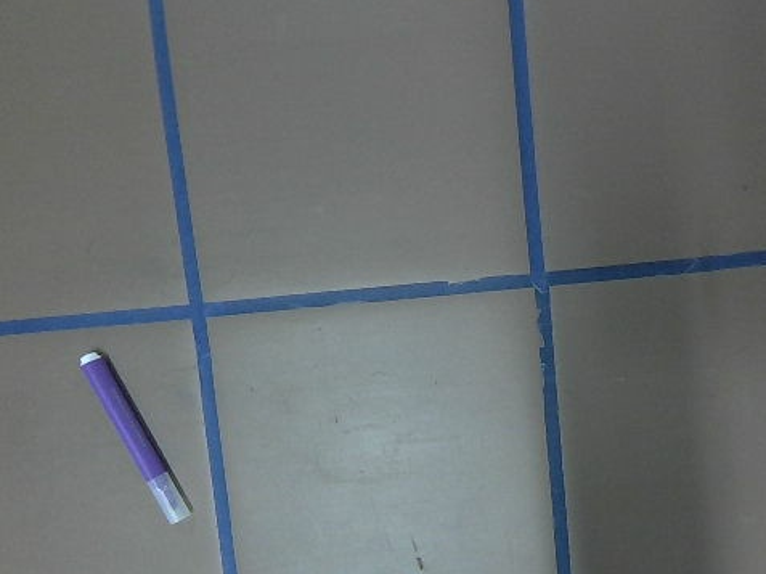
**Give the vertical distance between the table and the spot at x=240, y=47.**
0 mm.

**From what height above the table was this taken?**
518 mm.

